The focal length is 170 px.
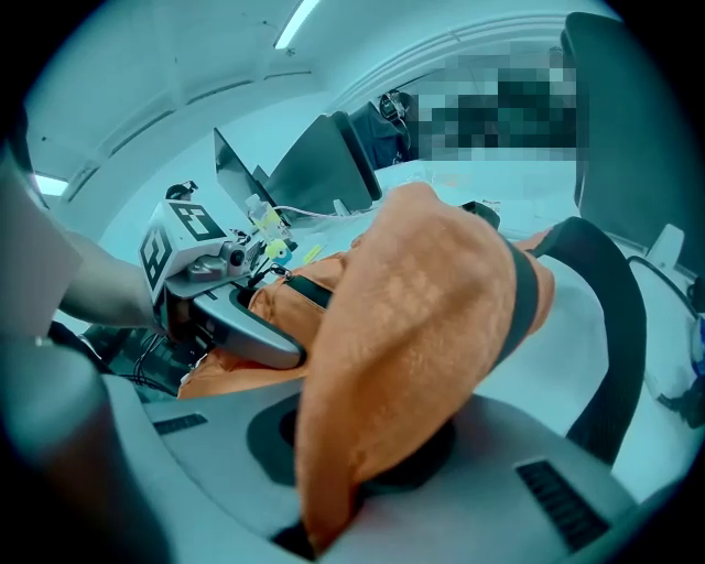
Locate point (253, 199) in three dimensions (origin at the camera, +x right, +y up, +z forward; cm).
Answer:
(-27.9, 23.4, 39.0)

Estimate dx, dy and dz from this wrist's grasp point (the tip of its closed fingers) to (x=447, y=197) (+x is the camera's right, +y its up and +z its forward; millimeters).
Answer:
(184, 219, 166)

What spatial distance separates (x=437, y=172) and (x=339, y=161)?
0.297 m

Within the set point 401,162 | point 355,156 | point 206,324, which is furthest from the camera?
point 401,162

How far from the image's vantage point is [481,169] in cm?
32.8

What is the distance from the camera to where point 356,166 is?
324mm

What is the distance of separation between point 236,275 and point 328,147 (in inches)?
13.71

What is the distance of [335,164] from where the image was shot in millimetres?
350

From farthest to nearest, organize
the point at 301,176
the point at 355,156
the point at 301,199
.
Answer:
the point at 301,199 → the point at 301,176 → the point at 355,156

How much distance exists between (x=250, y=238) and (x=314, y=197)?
1090 millimetres

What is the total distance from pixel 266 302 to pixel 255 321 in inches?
1.07

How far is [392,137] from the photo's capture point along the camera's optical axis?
2.459ft

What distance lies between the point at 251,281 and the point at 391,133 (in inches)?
41.96

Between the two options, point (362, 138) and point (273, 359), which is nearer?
point (273, 359)

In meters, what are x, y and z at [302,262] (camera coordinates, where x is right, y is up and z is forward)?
(-0.114, 0.048, 0.349)

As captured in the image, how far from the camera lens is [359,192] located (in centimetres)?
37.7

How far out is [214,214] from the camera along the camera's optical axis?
1.856 metres

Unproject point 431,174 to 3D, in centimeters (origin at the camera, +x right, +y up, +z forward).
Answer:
(21.0, 30.4, 38.7)

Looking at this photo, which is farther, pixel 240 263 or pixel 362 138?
pixel 362 138

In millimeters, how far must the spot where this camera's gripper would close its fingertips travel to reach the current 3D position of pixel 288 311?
77

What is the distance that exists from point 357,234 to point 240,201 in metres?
0.670

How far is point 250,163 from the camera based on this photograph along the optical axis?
1.872 meters

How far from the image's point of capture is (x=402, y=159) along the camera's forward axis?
0.854 metres

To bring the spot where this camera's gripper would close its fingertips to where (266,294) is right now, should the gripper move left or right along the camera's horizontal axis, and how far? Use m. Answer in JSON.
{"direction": "left", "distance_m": 0.082}

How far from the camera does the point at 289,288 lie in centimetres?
16.1

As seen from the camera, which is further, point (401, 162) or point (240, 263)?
point (401, 162)
